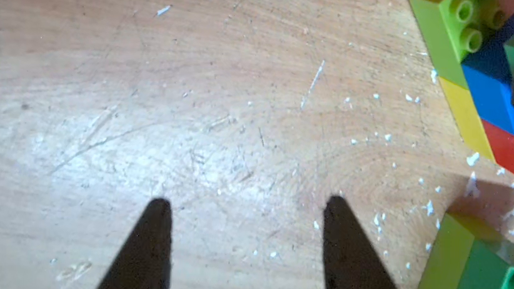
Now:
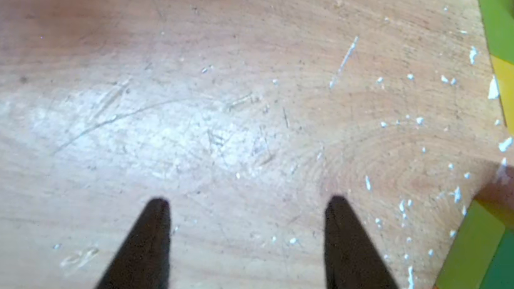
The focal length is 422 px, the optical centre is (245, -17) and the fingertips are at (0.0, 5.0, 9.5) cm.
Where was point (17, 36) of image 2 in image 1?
[19, 68]
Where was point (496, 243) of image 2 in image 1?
[466, 254]
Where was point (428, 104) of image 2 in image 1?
[395, 122]
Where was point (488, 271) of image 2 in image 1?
[461, 281]
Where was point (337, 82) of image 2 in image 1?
[308, 103]
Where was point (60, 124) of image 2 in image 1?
[57, 146]
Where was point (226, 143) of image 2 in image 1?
[206, 161]
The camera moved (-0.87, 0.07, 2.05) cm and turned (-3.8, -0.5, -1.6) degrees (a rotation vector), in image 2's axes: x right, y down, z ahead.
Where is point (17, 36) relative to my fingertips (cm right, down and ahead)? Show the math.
Match in image 1: (19, 68)
Lens distortion: small
Corrected for the turn = (19, 68) rotated by (3.8, 0.5, 1.6) degrees = (24, 33)
Disparity in x = 24 − 17 = 7 px, too small to triangulate
Depth by eye ≈ 11.9 cm
Right of the camera = (x − centre x) × depth ÷ focal length = (17 − 245) × 11.9 ÷ 422 = -6.4 cm
Down from the camera = (y − centre y) × depth ÷ focal length = (36 − (-17)) × 11.9 ÷ 422 = 1.5 cm
From the fingertips = (right, down, depth) − fingertips = (-6.4, 1.5, 11.9) − (0.0, 5.0, 9.5) = (-6.4, -3.5, 2.4) cm
Between the fingers? no
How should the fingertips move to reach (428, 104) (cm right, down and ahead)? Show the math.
Match in image 1: (395, 122)
Lens distortion: small
Corrected for the turn = (395, 122) rotated by (3.8, 0.5, 1.6) degrees = (393, 96)
Disparity in x = 393 − 428 = -35 px
Pixels from centre = 393 − 245 = 148 px
Depth = (focal length × move right − pixels from centre × move ahead) ÷ disparity = (422 × (-0.87) − 148 × 2.05) ÷ (-35) = (-367.14 − 303.4) ÷ (-35) = -670.54 ÷ (-35) = 19.2 cm
Right of the camera ≈ 8.3 cm
Down from the camera ≈ 5.2 cm
From the fingertips = (right, down, depth) − fingertips = (8.3, 5.2, 19.2) − (0.0, 5.0, 9.5) = (8.3, 0.2, 9.7) cm
Between the fingers? no
